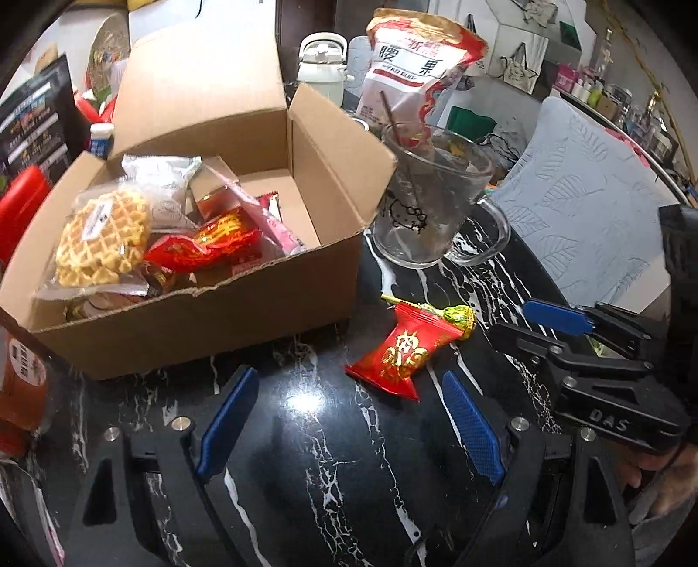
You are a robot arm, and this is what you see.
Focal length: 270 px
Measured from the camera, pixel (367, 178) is 13.2 centimetres away.
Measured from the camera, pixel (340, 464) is 14.3 centimetres away.
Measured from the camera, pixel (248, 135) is 25.8 centimetres away.
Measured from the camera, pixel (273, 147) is 28.3 centimetres away.
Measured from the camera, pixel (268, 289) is 13.1 centimetres away.
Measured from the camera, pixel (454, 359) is 18.9 centimetres away.
